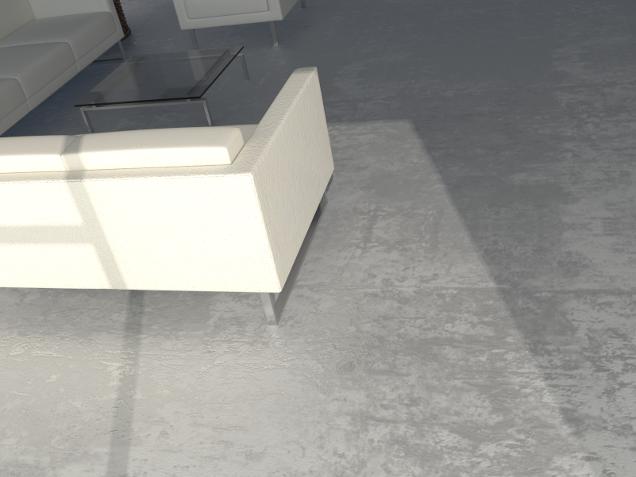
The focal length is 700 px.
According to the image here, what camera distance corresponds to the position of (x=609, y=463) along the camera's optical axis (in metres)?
1.71

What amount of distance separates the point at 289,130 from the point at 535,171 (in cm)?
113

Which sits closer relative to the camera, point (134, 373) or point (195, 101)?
point (134, 373)

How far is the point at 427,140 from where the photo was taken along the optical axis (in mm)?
3263

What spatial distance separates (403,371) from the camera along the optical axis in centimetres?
208

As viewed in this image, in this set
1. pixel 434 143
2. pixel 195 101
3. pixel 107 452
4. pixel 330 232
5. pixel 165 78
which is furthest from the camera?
pixel 165 78

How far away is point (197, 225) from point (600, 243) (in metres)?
1.37

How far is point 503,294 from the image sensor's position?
7.53 feet

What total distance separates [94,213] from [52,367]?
22.3 inches

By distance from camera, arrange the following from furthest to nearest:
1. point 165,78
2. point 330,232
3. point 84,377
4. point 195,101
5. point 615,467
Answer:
point 165,78
point 195,101
point 330,232
point 84,377
point 615,467

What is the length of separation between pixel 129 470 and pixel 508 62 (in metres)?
2.94

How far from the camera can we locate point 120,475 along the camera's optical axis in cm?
194

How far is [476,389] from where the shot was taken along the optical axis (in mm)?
1978

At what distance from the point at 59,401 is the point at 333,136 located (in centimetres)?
184

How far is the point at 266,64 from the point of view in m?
4.48

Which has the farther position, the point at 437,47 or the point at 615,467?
the point at 437,47

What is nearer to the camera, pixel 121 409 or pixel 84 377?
pixel 121 409

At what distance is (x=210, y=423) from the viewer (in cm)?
204

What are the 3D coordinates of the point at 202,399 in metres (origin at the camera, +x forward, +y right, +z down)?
(2.13, -0.35, 0.49)

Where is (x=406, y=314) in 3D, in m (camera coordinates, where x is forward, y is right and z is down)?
(2.29, 0.29, 0.25)

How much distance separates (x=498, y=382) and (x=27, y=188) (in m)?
1.56

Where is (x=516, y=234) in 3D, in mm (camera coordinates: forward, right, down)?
(2549, 717, -14)

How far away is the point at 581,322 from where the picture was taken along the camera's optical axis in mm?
2127
